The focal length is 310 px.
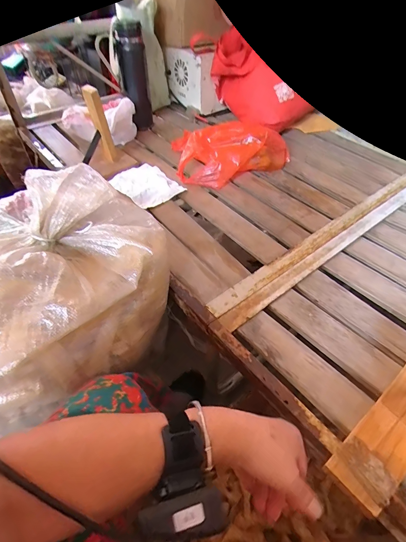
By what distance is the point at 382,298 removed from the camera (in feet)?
1.691

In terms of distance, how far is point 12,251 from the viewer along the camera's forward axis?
1.187ft

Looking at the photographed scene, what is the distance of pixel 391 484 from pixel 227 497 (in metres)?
0.265

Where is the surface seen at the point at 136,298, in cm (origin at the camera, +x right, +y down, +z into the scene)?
(-9.6, 3.9, 44.1)

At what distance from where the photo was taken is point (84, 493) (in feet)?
0.772

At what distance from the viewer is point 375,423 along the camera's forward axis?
0.357 m

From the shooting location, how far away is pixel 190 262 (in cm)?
56.1

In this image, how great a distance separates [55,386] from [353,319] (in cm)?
43.8

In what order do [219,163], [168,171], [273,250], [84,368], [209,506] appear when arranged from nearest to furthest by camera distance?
[209,506], [84,368], [273,250], [219,163], [168,171]

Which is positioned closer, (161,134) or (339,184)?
(339,184)

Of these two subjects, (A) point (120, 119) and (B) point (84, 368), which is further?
(A) point (120, 119)

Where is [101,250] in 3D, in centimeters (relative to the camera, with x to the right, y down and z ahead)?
(-14.5, -2.9, 43.9)

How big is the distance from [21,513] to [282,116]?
92.1 centimetres

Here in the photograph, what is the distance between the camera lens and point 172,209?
679 millimetres

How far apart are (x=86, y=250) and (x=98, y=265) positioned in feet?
0.108

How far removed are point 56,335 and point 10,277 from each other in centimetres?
8.0

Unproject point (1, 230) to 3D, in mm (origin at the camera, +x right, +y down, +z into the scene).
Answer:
(-273, -55, 418)

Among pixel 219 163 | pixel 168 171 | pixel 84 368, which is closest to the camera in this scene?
pixel 84 368

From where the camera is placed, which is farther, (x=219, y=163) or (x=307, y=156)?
(x=307, y=156)

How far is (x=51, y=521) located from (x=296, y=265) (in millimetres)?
489

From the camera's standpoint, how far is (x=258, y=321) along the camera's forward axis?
0.493 m

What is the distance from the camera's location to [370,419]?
360 mm

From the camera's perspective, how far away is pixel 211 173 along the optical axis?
28.18 inches
